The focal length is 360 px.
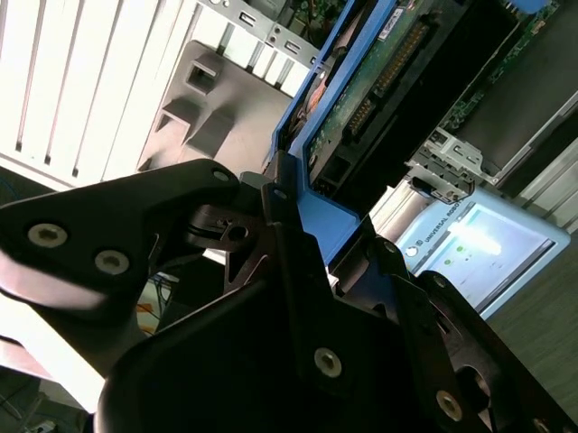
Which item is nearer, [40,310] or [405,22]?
[40,310]

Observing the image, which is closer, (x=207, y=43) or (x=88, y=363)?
(x=88, y=363)

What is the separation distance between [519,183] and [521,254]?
27.6cm

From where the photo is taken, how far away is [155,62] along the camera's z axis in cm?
43.4

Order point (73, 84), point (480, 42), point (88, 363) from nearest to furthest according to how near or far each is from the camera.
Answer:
1. point (88, 363)
2. point (480, 42)
3. point (73, 84)

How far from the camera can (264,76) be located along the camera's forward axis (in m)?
0.439

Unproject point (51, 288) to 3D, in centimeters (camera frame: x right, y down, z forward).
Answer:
(-4.2, 1.3, 6.3)

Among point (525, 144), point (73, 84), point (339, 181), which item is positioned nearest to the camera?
point (339, 181)

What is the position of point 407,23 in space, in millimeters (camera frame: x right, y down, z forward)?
(38, -60, 111)

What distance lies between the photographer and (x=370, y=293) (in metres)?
0.111

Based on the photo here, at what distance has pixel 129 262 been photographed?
70 mm

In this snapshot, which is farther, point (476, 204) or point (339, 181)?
point (476, 204)

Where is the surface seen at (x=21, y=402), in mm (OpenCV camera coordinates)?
(-1560, 1103, 2072)

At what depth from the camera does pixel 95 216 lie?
75 millimetres

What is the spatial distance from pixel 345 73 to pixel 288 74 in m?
0.311

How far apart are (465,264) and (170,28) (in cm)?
51.8

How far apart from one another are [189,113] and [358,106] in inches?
14.37

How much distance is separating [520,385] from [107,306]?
0.099 meters

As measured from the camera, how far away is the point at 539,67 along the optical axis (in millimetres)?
363

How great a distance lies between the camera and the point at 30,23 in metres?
0.417

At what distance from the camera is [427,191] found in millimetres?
359

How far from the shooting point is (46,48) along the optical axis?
1.412ft

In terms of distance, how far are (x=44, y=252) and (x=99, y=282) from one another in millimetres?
11
